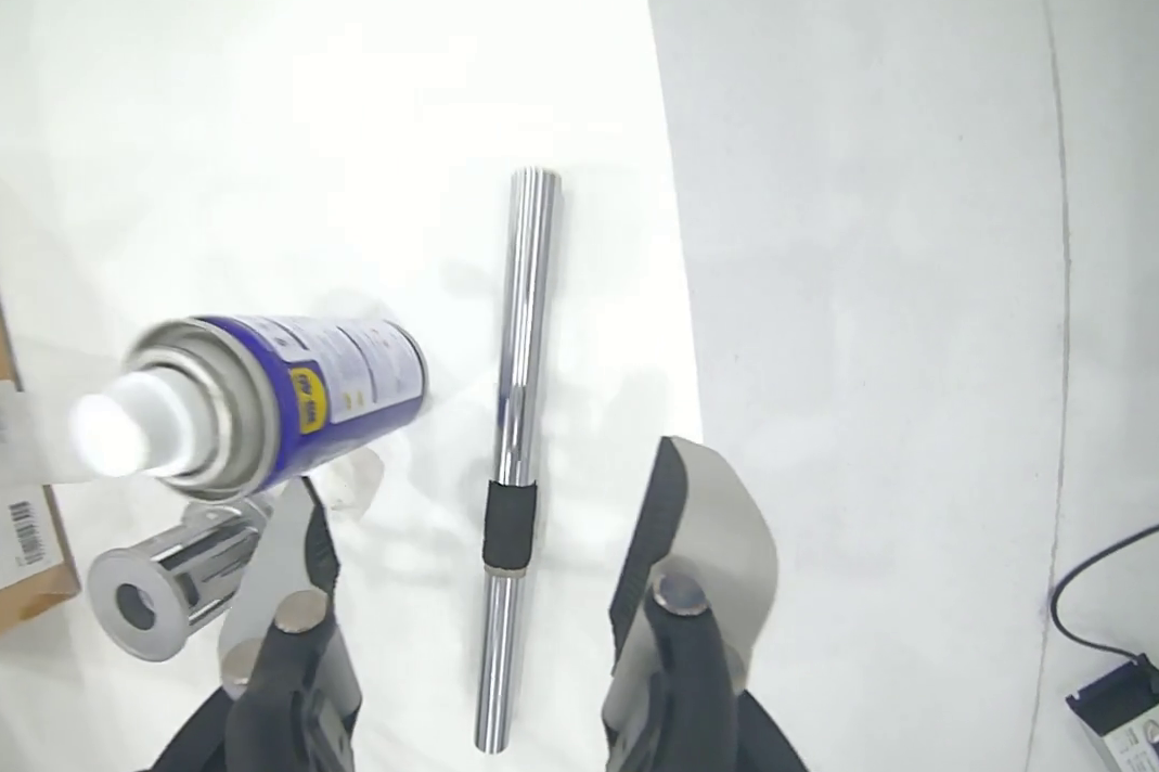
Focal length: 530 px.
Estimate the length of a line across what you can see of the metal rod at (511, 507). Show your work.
Actual span: about 22.5 cm
Opposite edges: (492, 754), (538, 168)
Span in pixels = sqrt((538 - 492)^2 + (754 - 168)^2) = 588 px
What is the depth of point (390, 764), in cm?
26.6
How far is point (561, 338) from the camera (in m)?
0.19
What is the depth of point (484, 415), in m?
0.20
